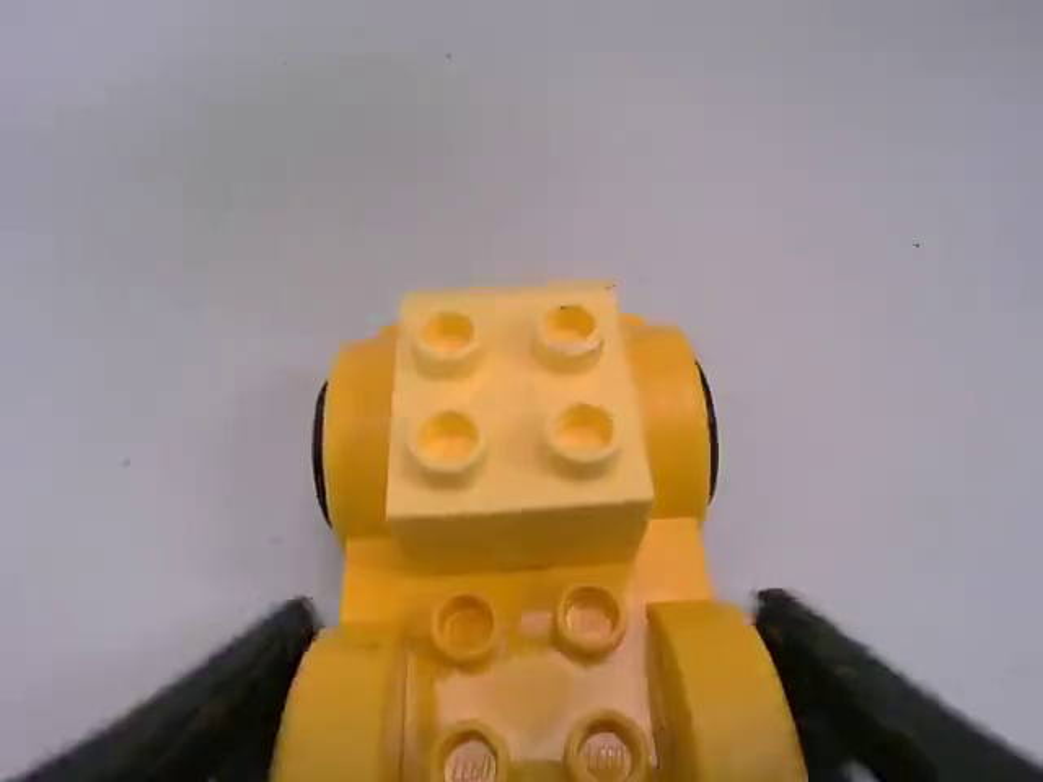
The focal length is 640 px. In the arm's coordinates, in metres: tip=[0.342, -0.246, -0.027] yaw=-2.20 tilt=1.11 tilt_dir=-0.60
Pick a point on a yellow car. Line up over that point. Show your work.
Yellow car: pixel (532, 693)
Where the gripper would land: (538, 628)
Error right in the image ≈ 0.000 m
Error up in the image ≈ -0.011 m
Image right, in the arm's axes = (cos(yaw), sin(yaw)) = (cos(-2.20), sin(-2.20)) = (-0.589, -0.808)
Image up, in the arm's axes = (-sin(yaw), cos(yaw)) = (0.808, -0.589)
Move = error right × image right + error up × image up = 0.000 × (-0.589, -0.808) + (-0.011) × (0.808, -0.589) = (-0.009, 0.006) m
New position = tip + move = (0.342, -0.246) + (-0.009, 0.006) = (0.333, -0.240) m
Length of the move = √((-0.009)² + 0.006²) = 0.011 m
Lined up to begin with (within 0.02 m)? 0.011 < 0.02, so yes
